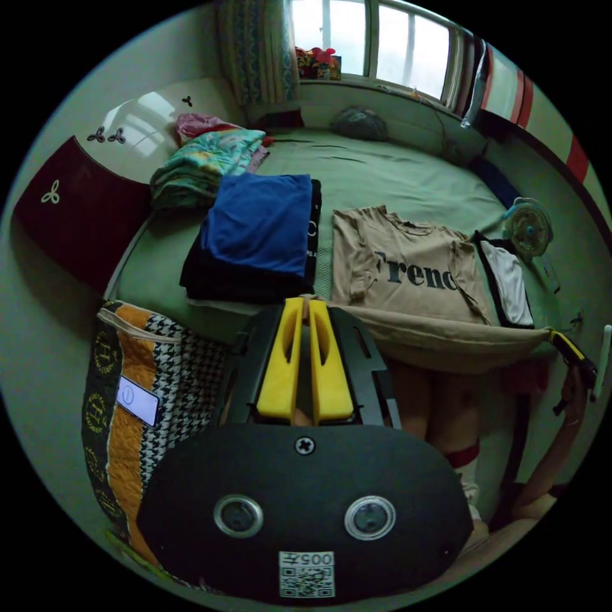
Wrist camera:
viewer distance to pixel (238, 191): 46 centimeters
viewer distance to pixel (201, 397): 58 centimeters
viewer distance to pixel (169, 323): 51 centimeters
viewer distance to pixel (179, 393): 49 centimeters
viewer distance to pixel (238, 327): 54 centimeters
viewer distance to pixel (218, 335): 55 centimeters
